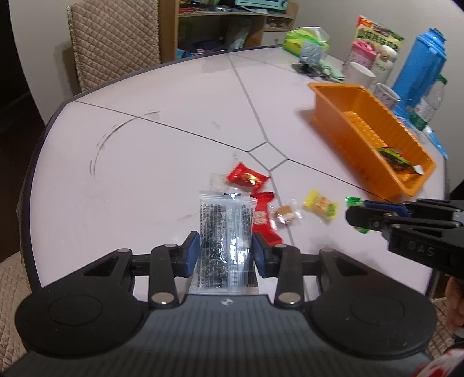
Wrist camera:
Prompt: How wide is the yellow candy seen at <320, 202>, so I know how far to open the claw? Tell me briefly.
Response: The true width of the yellow candy seen at <320, 202> is 2.8 cm.

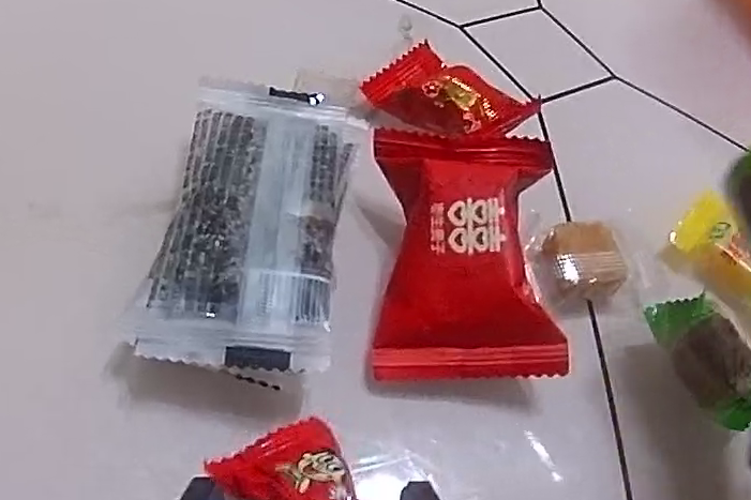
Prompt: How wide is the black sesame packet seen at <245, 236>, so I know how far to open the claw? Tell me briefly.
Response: The true width of the black sesame packet seen at <245, 236> is 4.1 cm.

